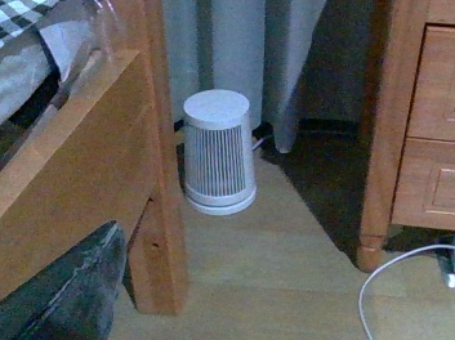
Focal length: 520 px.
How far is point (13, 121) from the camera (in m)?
0.354
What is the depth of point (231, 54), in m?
0.882
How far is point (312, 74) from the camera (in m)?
0.973
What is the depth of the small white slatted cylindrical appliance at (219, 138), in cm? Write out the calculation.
Actual size ≈ 21.8 cm
Edge pixels: (219, 89), (219, 214)
Apparent size = 214 − 89 = 125 px
Distance from the camera = focal length × actual size / apparent size = 520 × 21.8 / 125 = 90.7 cm
